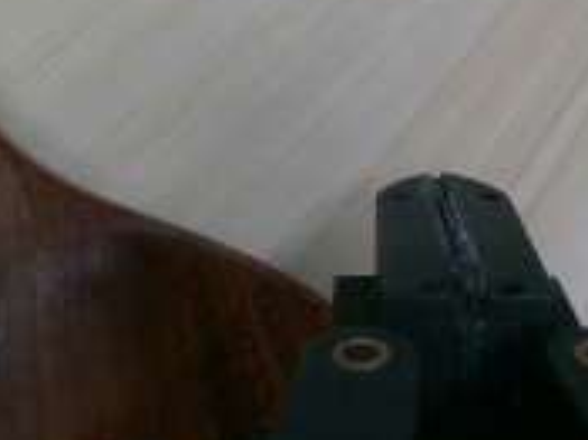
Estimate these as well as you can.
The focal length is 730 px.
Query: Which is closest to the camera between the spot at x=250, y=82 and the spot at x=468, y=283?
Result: It's the spot at x=468, y=283.
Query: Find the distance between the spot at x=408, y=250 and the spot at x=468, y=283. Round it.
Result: Just about 1 cm.
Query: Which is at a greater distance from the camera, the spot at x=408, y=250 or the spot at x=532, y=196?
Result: I'd go with the spot at x=532, y=196.
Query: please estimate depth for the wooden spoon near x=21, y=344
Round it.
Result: Estimated at 10 cm.
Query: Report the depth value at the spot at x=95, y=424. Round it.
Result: Somewhere near 9 cm.
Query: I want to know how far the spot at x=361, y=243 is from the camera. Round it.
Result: It's roughly 12 cm from the lens.
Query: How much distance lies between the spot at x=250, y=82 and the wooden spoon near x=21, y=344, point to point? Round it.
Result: My estimate is 6 cm.
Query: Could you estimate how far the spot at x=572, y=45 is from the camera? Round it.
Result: The depth is 14 cm.
